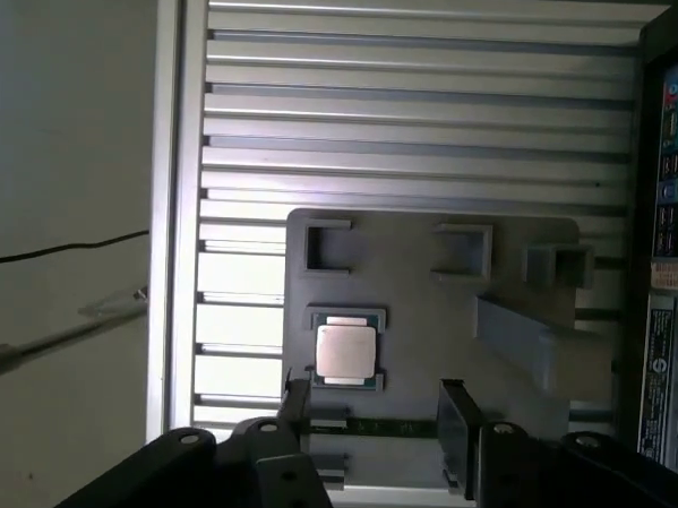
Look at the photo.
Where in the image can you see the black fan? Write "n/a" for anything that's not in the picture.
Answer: n/a
Along the viewing direction, how far away is point (68, 37)?
Answer: ~117 cm.
Compared with point (134, 478), is the grey tray at pixel (412, 321) farther from the camera? Return a boolean. Write "n/a" for anything that's not in the picture.
Answer: True
So how far away from us is the chip in this picture? Write "n/a" for anything that's not in the picture.
Answer: ~32 cm.
Please give distance of point (101, 432) from point (325, 259).
Answer: ~116 cm.
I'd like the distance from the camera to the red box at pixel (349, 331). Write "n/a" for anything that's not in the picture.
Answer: n/a
